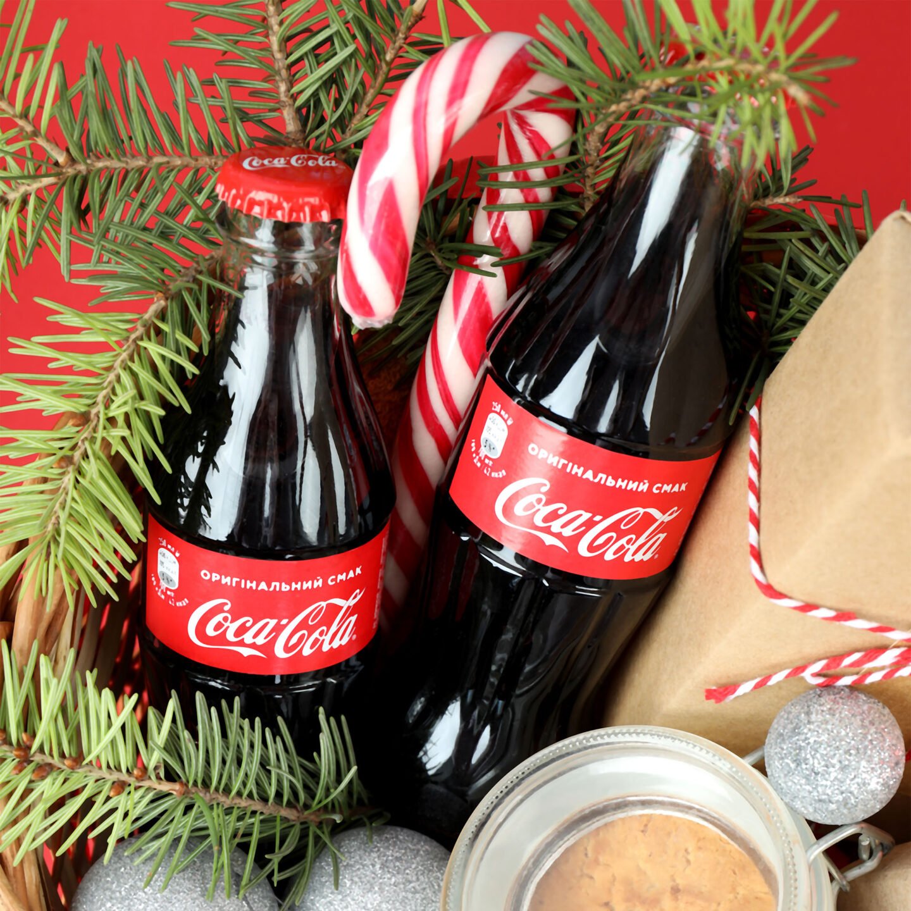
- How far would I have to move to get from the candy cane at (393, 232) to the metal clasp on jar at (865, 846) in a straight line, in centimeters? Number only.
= 18
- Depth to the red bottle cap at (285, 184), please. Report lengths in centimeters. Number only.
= 32
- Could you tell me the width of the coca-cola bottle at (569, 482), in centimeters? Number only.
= 6
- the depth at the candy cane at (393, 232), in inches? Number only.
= 13
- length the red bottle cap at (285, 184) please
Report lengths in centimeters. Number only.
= 3
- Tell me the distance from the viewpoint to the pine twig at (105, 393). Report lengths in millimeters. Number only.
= 343
